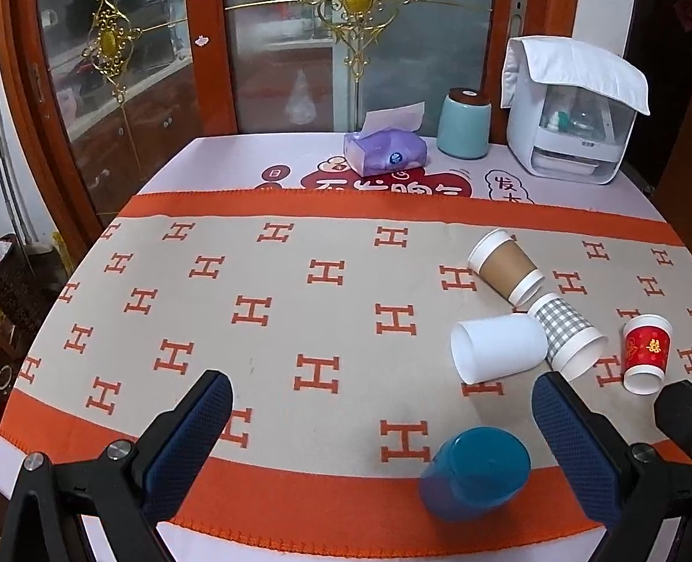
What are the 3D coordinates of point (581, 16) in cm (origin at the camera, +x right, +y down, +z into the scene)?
(50.3, -58.8, 49.2)

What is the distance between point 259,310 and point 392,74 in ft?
2.027

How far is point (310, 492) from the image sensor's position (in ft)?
0.905

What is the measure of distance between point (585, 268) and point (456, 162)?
34.6 centimetres

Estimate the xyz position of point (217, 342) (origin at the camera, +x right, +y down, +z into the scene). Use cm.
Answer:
(-15.0, 7.1, 39.2)

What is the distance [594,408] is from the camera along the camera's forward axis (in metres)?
0.304

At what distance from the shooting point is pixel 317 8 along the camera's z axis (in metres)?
0.605

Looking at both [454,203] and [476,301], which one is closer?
[476,301]

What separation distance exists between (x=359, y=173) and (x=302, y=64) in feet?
1.092

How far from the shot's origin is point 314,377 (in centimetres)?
36.0

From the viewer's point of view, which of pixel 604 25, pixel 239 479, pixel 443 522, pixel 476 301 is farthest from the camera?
pixel 604 25

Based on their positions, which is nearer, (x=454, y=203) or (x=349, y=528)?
(x=349, y=528)

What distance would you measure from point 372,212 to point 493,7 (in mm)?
547

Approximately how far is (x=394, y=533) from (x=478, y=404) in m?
0.154

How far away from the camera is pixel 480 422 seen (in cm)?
31.4

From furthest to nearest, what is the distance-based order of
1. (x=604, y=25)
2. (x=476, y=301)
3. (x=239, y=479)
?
(x=604, y=25)
(x=476, y=301)
(x=239, y=479)

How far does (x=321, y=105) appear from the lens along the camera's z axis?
78.1 centimetres

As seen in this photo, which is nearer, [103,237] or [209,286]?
[209,286]

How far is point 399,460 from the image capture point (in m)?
0.295

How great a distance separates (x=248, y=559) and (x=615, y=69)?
2.988ft

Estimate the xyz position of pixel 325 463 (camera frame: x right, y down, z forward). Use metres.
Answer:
(-0.021, 0.166, 0.295)

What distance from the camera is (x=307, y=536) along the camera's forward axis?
0.247 meters

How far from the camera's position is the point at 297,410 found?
33.3 cm
